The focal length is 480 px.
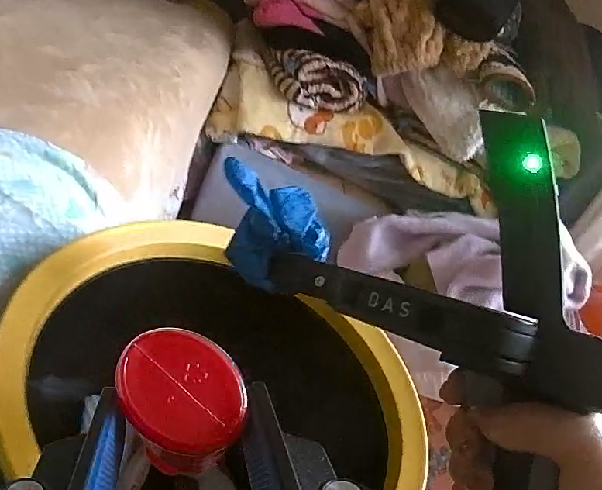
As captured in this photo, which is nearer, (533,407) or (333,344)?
(533,407)

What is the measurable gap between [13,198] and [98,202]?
103 millimetres

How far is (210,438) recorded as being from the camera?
99 mm

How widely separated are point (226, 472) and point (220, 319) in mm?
174

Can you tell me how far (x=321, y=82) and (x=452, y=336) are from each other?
84.9 centimetres

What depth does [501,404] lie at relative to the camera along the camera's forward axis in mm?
170

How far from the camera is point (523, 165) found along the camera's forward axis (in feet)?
0.555

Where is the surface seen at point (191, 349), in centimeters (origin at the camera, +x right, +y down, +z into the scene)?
(-2.6, 2.5, 11.2)

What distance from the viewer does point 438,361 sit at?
0.686 m

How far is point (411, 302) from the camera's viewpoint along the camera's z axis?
0.169 m

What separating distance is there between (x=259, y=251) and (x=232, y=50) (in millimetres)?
914

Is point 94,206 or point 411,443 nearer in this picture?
point 411,443

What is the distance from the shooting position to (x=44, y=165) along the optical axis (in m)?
0.368

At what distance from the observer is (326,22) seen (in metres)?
0.944

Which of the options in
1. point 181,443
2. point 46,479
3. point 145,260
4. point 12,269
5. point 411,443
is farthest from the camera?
point 145,260

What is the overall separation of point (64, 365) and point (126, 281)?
80 mm

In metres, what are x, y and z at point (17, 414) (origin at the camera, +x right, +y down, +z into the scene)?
(-0.125, 0.076, 0.177)

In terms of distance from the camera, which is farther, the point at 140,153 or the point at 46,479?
the point at 140,153

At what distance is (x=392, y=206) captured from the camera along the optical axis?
108.5 cm

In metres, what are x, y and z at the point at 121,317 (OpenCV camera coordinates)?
(-0.112, 0.045, 0.282)

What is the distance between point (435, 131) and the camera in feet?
3.120

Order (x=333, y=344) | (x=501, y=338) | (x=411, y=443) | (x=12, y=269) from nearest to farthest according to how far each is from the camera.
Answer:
(x=501, y=338) < (x=12, y=269) < (x=411, y=443) < (x=333, y=344)

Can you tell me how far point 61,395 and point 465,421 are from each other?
0.662 ft
